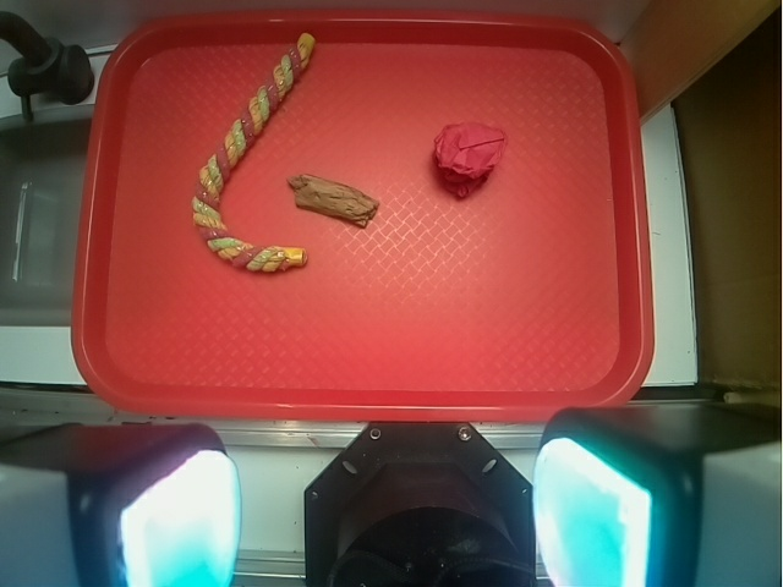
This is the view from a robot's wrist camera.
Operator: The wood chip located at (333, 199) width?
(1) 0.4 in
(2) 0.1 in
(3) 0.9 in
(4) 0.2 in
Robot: (3) 0.9 in
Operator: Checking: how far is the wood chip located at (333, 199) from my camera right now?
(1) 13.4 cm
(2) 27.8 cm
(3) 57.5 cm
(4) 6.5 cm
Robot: (2) 27.8 cm
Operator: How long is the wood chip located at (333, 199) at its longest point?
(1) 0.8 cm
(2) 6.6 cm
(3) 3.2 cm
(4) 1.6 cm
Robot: (2) 6.6 cm
